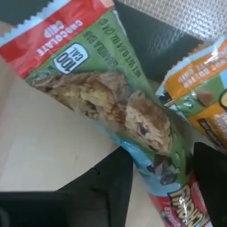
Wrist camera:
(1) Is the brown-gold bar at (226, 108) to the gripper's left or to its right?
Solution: Right.
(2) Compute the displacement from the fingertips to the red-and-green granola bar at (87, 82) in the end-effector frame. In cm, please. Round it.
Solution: Left: 3cm, up: 4cm, back: 2cm.
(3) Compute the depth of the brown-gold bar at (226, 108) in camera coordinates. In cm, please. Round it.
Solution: ~7cm.
